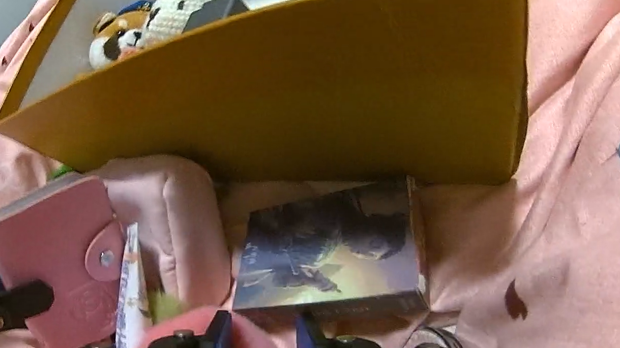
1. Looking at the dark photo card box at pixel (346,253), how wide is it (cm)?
Somewhere near 5.6 centimeters.
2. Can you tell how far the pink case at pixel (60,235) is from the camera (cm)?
Its depth is about 17.7 centimeters.
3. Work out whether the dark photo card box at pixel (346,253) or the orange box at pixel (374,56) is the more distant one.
Probably the dark photo card box.
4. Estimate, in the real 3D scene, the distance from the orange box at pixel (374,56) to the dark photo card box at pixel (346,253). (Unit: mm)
85 millimeters or so.
